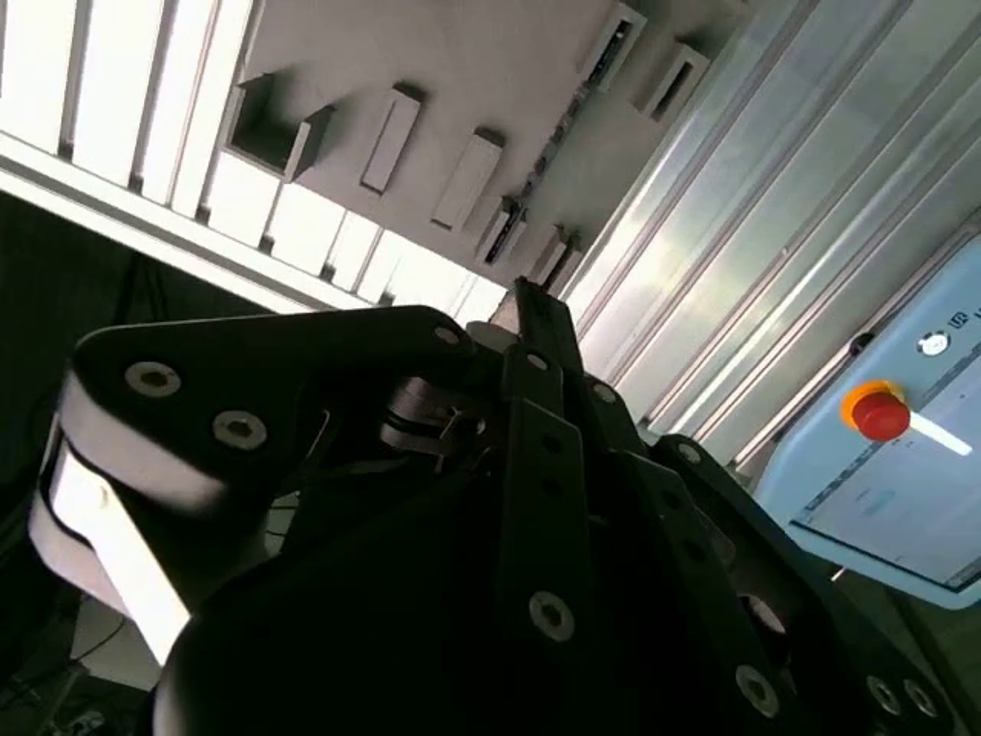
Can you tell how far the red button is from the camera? About 14.0 inches from the camera.
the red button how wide It measures about 1.2 inches.
